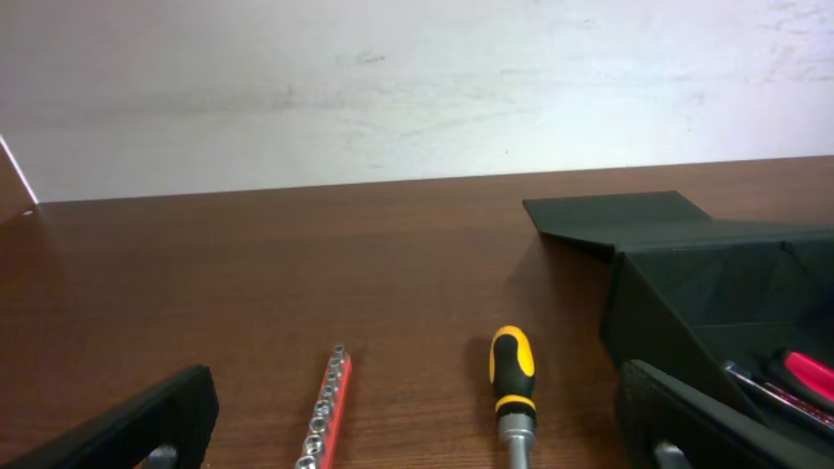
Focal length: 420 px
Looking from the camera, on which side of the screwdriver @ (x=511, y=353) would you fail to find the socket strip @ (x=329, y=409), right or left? right
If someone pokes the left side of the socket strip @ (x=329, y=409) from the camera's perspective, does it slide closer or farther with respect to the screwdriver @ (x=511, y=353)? closer
